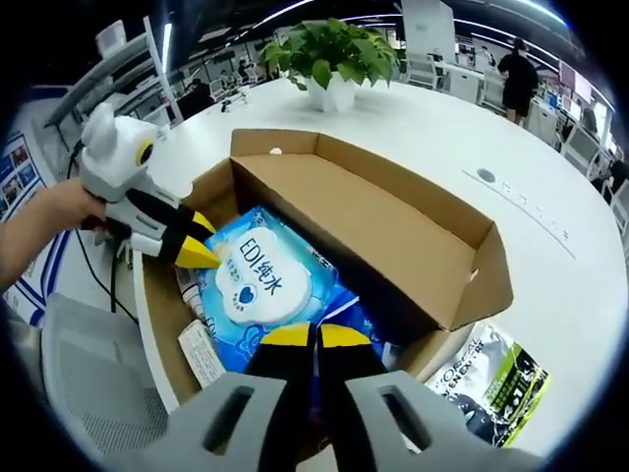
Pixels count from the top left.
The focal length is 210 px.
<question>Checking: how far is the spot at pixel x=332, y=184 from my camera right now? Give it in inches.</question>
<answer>It's roughly 9.0 in from the lens.</answer>
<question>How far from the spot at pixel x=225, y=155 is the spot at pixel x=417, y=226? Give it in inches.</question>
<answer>Around 18.6 in, point to point.</answer>
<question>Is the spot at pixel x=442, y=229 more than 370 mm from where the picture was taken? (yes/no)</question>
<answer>No</answer>
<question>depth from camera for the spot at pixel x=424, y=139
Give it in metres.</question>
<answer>I'd say 0.368 m.</answer>
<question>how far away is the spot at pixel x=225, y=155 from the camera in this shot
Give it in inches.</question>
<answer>Its depth is about 18.4 in.</answer>
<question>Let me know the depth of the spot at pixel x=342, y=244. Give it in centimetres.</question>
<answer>Roughly 13.2 cm from the viewpoint.</answer>
